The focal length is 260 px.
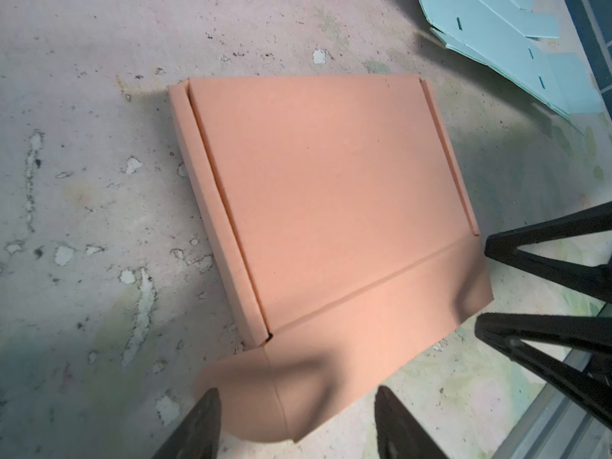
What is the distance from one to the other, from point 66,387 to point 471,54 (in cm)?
34.8

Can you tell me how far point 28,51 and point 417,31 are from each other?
286 millimetres

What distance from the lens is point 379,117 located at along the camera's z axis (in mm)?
151

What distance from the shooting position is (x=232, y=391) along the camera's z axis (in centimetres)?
9.5

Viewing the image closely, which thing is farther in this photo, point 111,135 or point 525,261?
point 525,261

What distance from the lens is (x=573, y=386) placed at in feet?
0.377

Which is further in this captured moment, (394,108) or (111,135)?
(394,108)

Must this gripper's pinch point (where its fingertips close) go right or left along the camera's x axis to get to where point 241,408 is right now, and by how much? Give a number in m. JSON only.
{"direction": "left", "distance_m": 0.021}

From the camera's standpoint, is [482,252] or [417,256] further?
[482,252]

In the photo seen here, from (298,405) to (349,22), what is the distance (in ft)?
0.834

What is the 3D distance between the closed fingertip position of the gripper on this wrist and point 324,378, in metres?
0.018

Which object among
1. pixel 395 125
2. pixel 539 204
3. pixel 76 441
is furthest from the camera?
pixel 539 204

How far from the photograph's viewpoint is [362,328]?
0.378ft

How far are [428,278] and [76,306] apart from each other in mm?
169

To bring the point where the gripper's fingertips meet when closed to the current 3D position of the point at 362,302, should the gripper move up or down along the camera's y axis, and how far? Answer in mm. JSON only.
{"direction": "up", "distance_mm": 26}

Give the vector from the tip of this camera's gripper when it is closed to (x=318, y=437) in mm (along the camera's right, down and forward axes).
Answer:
(11, 49, 45)

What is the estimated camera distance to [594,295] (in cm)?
16.2

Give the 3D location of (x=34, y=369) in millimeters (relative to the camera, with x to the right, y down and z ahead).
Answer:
(-109, 52, 94)

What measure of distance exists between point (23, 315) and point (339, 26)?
0.256m

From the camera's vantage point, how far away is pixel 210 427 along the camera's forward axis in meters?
0.075

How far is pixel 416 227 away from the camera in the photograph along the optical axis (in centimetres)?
14.5

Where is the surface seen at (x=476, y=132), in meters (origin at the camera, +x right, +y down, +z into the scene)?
(0.167, -0.087, 0.269)

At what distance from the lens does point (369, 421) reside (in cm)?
15.0

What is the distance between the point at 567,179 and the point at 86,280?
48.7 centimetres

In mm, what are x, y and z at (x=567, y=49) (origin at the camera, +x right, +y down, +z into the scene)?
(389, -248, 426)

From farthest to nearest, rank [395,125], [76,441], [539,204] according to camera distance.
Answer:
[539,204], [395,125], [76,441]

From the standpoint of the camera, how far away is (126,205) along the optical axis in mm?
122
